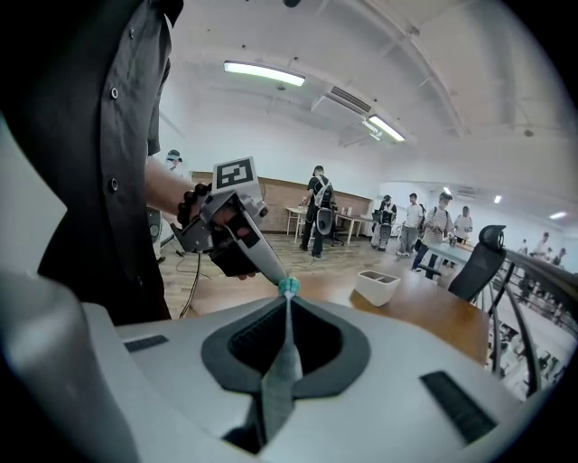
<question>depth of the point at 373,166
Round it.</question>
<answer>3.71 m</answer>
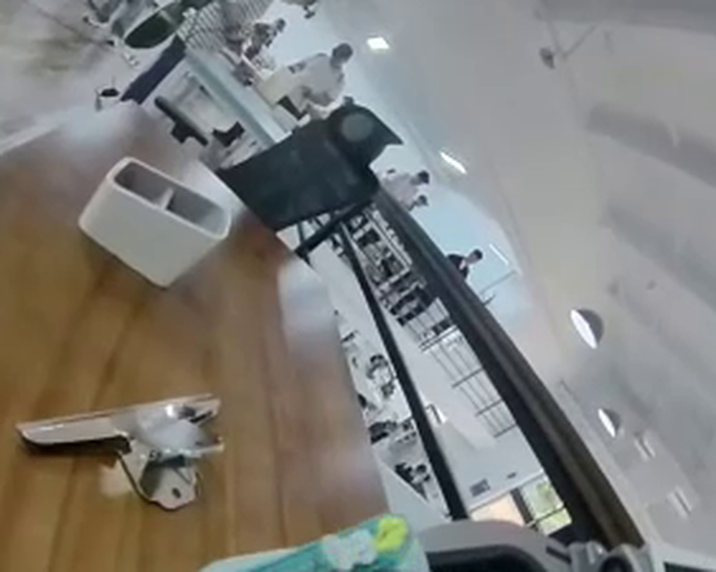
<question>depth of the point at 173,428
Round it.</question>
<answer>0.24 m</answer>
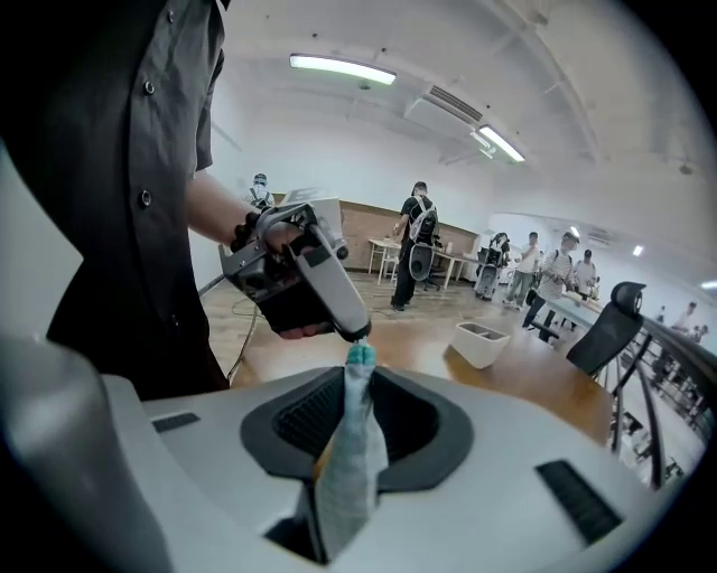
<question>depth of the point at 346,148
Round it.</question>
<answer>2.59 m</answer>
